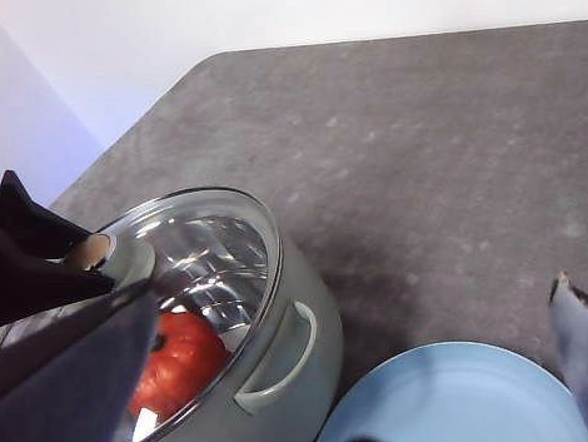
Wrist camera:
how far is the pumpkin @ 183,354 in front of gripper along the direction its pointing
Around 224 mm to go.
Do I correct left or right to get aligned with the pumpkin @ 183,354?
I'm going with left.
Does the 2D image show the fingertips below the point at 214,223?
Yes.
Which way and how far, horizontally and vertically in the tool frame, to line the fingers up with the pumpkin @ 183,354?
The gripper should go 124 mm to the left and 192 mm down.
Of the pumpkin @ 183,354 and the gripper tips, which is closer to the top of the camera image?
The gripper tips are nearer the top of the camera image than the pumpkin @ 183,354.
